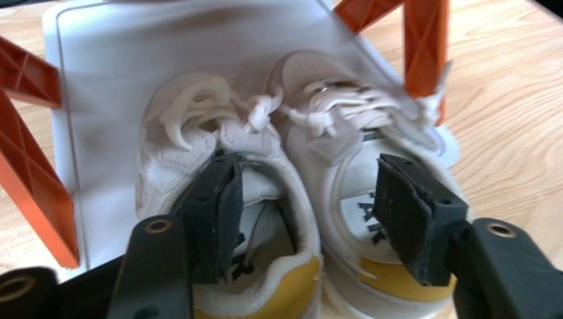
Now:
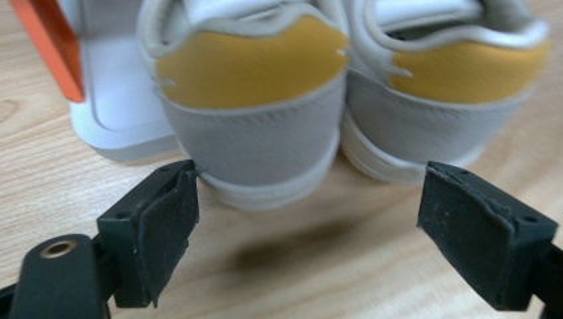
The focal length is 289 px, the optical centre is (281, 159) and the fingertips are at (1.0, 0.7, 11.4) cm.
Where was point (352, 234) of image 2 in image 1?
out of view
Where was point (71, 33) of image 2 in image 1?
[65, 194]
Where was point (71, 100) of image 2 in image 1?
[65, 267]
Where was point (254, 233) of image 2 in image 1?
out of view
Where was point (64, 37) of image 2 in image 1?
[58, 199]
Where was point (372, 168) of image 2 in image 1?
[350, 316]
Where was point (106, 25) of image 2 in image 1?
[98, 177]
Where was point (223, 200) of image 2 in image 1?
out of view
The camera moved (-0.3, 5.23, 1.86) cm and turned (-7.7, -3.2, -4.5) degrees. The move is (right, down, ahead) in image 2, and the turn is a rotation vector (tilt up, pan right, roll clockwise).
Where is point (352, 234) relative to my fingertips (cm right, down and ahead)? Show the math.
Match in image 1: out of view, so can't triangulate
Depth by eye ≈ 12.7 cm
Right of the camera = (x - centre x) * depth / focal length = (352 - 281) * 12.7 / 289 = 3.1 cm
Down from the camera = (y - centre y) * depth / focal length = (234 - 159) * 12.7 / 289 = 3.3 cm
From the fingertips = (right, down, depth) - fingertips = (3.1, 3.3, 12.7) - (1.0, 0.7, 11.4) = (2.1, 2.6, 1.3) cm
Would the fingertips close on that exact spot? no
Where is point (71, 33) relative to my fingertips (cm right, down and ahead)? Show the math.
Match in image 1: (65, 194)
Lens distortion: small
Without the rotation = (65, 194) rotated by (7.7, 3.2, 4.5) degrees = (89, 139)
Disparity in y = 139 - 33 = 106 px
Pixels from centre = 139 - 159 = -20 px
Depth = (focal length * move down - pixels from centre * move ahead) / disparity = (289 * 5.23 - (-20) * 1.86) / 106 = (1511.47 - (-37.2)) / 106 = 1548.67 / 106 = 14.6 cm
Right of the camera ≈ -10.8 cm
Down from the camera ≈ -6.4 cm
From the fingertips = (right, down, depth) - fingertips = (-10.8, -6.4, 14.6) - (1.0, 0.7, 11.4) = (-11.8, -7.1, 3.2) cm
Would the fingertips close on that exact spot? no
